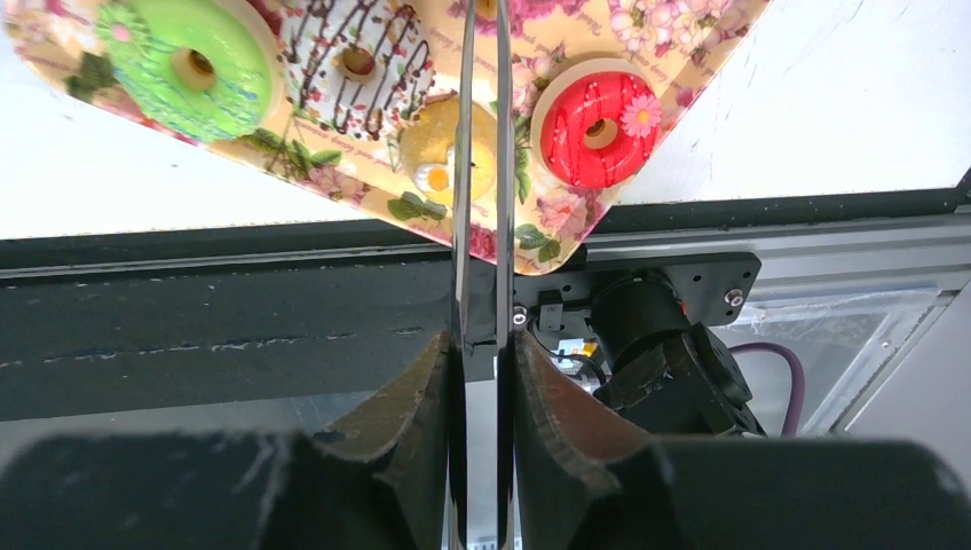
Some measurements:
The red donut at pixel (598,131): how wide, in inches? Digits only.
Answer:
2.4
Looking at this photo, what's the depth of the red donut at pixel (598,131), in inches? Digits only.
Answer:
10.6
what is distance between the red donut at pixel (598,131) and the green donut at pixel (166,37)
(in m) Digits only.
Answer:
0.205
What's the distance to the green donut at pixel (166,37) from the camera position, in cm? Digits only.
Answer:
20.1
